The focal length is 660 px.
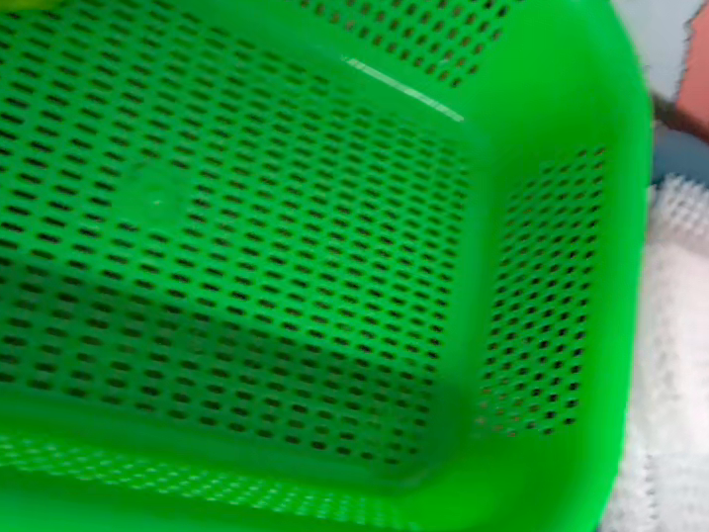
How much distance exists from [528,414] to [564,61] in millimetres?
160

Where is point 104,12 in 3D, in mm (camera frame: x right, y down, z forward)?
(-97, -96, 339)

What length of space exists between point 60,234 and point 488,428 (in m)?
0.189

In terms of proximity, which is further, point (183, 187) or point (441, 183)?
point (441, 183)

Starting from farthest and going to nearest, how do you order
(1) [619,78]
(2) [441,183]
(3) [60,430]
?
(2) [441,183]
(1) [619,78]
(3) [60,430]

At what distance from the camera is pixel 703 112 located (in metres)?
0.463

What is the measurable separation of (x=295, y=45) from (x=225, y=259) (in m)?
0.108

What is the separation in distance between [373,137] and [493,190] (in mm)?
68

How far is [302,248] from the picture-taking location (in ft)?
1.088

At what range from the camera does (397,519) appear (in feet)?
0.873

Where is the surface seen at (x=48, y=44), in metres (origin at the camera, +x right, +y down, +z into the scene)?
(-0.115, -0.080, 0.329)

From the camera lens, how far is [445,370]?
13.10 inches

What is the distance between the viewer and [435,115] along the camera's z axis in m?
0.376

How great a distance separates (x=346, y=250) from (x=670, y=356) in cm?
16.2

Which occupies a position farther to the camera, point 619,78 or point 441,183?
point 441,183

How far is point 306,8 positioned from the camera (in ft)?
1.155

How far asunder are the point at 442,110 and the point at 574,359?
0.161 metres

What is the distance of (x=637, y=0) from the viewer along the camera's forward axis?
1.332 feet

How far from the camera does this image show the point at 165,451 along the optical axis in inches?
11.42

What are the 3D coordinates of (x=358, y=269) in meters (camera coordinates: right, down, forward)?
(0.005, 0.003, 0.337)

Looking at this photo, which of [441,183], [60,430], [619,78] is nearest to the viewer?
[60,430]

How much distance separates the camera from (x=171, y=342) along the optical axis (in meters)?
0.306
